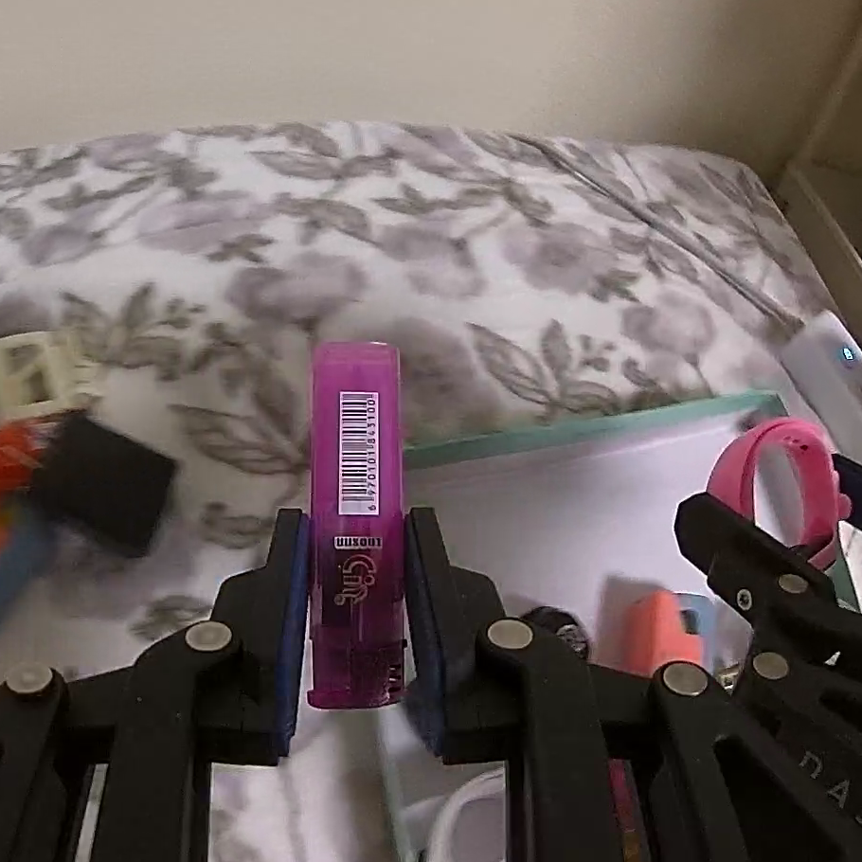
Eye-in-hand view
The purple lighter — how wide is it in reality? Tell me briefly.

About 2 cm.

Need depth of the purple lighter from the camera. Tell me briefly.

12 cm from the camera.

